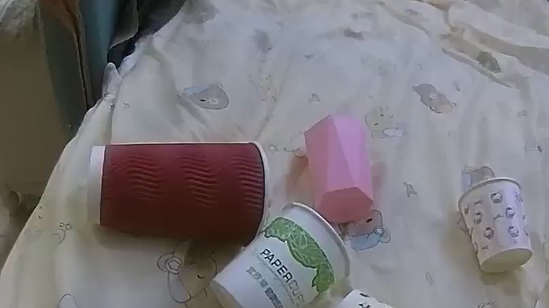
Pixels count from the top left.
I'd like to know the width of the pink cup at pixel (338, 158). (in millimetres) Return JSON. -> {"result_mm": 57}
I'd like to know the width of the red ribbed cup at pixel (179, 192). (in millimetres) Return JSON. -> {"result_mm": 70}
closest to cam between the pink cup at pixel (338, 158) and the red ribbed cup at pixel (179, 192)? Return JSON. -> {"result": "red ribbed cup"}
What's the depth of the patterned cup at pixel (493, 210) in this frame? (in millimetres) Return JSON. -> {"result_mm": 344}
